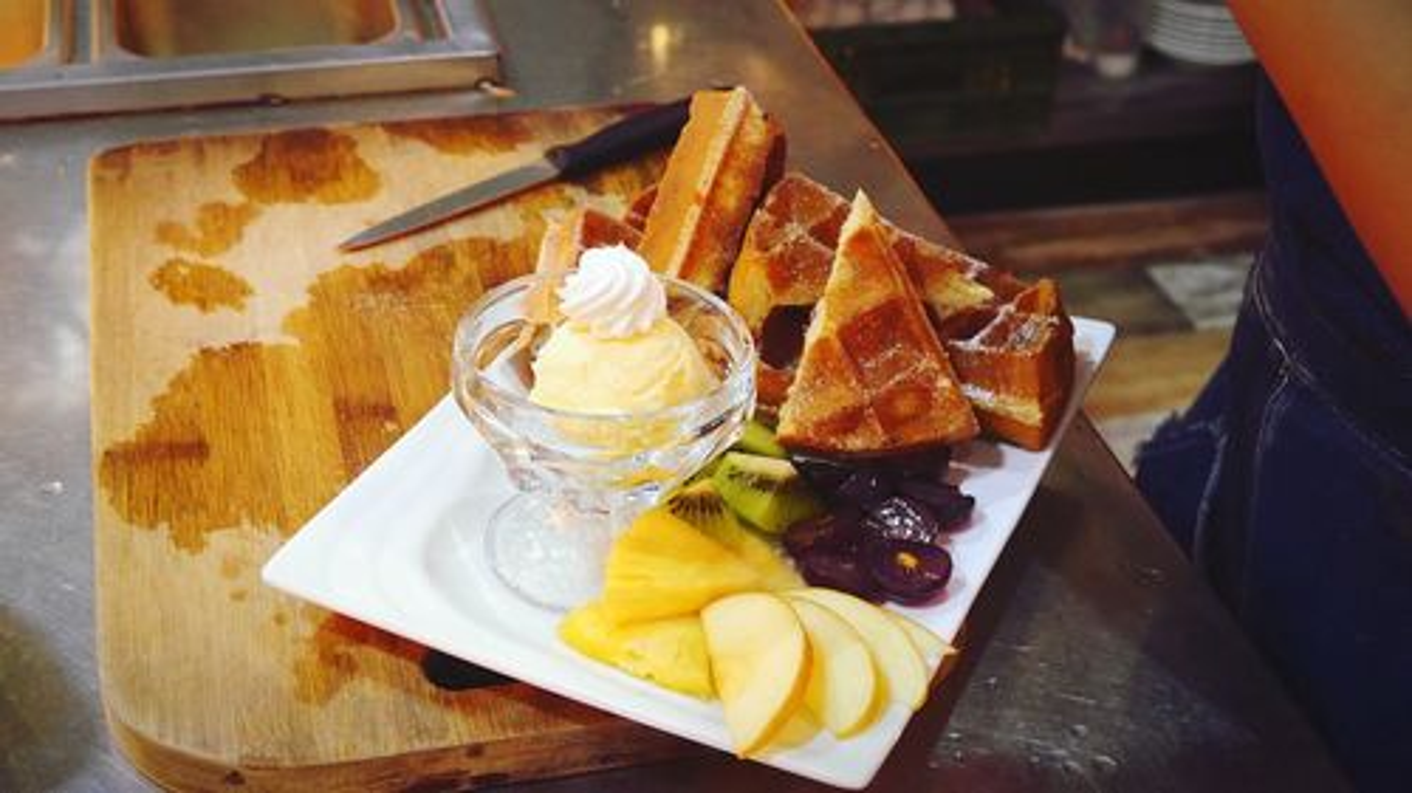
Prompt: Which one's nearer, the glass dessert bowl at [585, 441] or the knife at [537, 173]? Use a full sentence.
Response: Comparing the glass dessert bowl at [585, 441] with the knife at [537, 173], the nearer to the camera is the glass dessert bowl.

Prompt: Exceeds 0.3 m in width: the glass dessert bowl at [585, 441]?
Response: No.

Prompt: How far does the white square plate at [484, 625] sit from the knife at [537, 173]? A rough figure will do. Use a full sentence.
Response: Between the knife at [537, 173] and the white square plate at [484, 625], the distance is 0.33 m.

